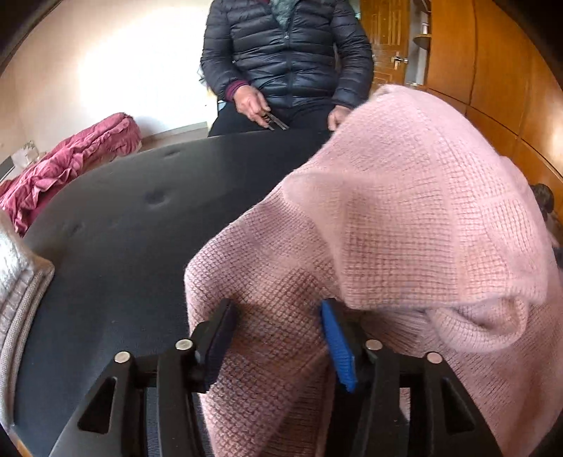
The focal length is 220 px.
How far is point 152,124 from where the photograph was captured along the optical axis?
70.08 inches

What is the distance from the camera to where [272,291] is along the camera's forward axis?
10.8 centimetres

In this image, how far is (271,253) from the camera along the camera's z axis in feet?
0.41

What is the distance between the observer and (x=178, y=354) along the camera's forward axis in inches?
2.47

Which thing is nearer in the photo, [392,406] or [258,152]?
[392,406]

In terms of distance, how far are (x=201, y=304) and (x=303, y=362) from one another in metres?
0.06

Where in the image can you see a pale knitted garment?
[17,281]

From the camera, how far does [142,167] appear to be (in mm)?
272

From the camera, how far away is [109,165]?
300mm

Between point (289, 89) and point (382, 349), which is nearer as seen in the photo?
point (382, 349)

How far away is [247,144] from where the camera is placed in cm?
30.2

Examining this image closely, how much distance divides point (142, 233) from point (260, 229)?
12.5cm

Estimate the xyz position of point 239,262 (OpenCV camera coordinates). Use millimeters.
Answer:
(-22, 10, 119)

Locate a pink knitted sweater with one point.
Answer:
[404,218]

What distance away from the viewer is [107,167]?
29.6 centimetres

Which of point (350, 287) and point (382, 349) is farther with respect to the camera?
point (350, 287)

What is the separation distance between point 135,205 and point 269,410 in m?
0.24

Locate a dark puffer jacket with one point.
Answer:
(285, 52)

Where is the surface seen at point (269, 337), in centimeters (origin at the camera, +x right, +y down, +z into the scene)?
(-0.4, 4.4, 9.5)

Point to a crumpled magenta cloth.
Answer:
(67, 165)

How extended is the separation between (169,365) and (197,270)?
2.49 inches
